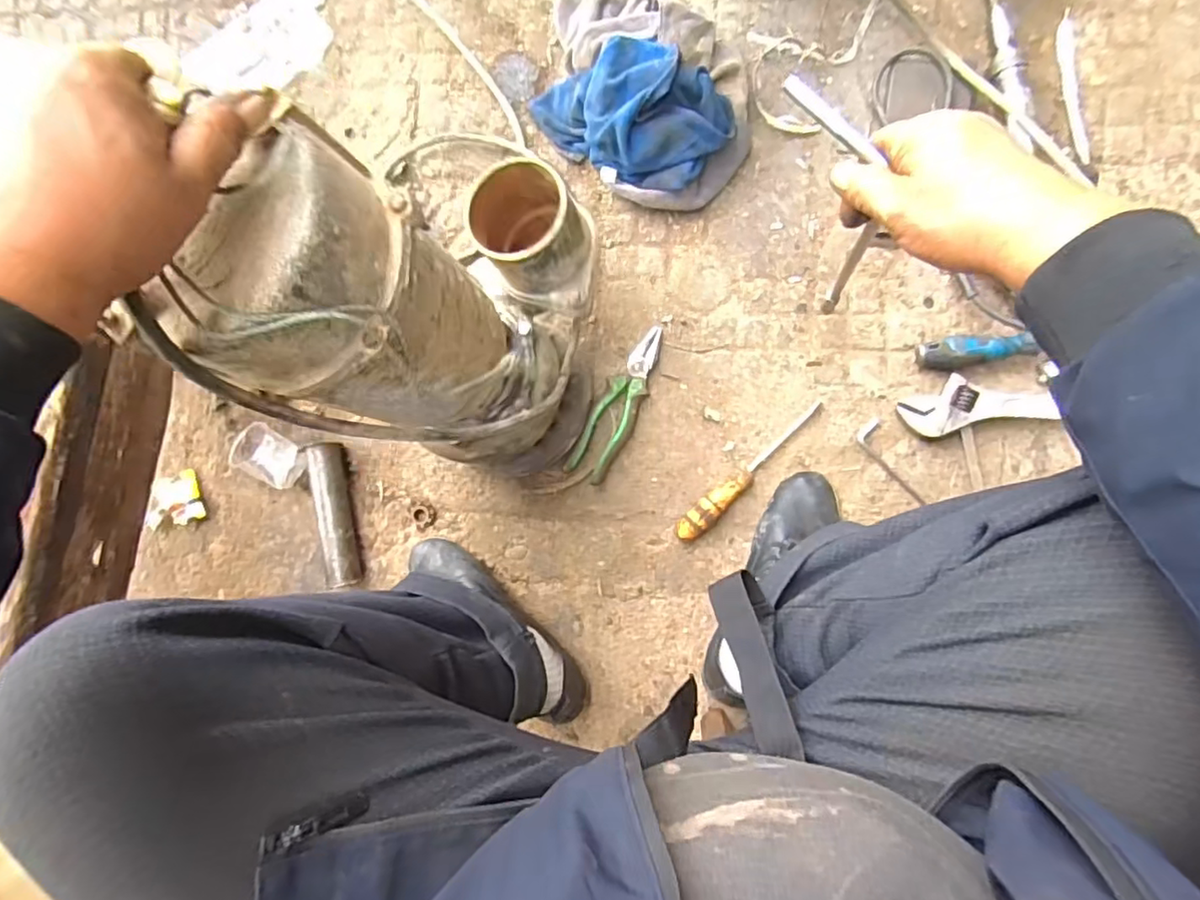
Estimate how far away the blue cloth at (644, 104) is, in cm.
70.2
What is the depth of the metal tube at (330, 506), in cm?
75.8
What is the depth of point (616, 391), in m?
0.707
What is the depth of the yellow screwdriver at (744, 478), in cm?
70.1
